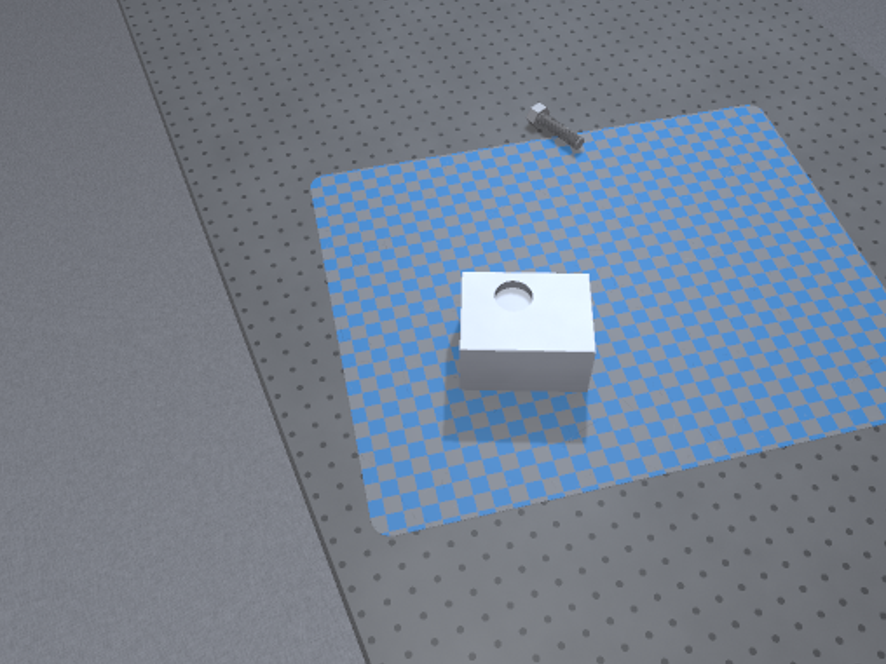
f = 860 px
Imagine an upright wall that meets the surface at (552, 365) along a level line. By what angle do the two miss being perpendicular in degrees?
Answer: 90
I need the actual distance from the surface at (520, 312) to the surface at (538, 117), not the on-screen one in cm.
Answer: 20.9
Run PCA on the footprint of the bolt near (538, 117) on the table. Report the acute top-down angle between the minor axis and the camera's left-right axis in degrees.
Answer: 40
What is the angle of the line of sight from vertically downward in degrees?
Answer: 35
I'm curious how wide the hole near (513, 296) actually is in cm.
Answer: 2.3
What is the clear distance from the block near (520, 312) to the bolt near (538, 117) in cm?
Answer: 14.7
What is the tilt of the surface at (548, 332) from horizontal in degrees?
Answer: 0
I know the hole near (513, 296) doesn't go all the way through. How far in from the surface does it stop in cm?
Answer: 0.7
